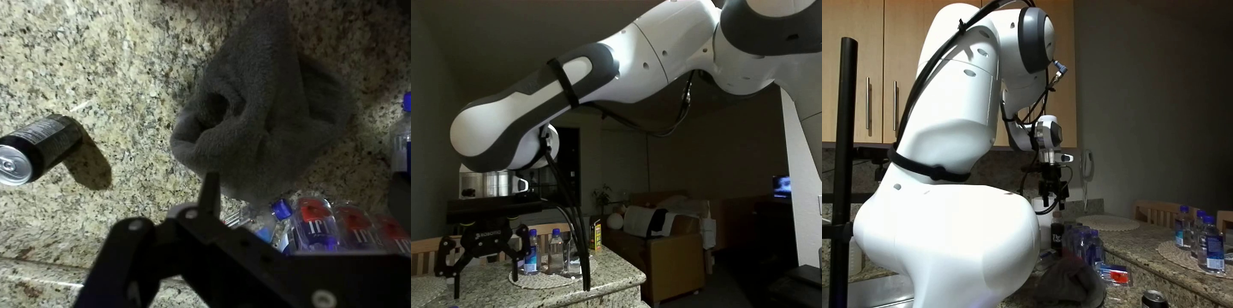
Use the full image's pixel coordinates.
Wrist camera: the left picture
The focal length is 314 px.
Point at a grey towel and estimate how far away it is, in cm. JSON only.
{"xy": [255, 115], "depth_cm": 33.9}
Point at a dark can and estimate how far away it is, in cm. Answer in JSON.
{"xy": [37, 146], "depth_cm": 39.2}
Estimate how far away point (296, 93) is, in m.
0.419
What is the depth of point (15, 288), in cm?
46.7
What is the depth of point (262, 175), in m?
0.382
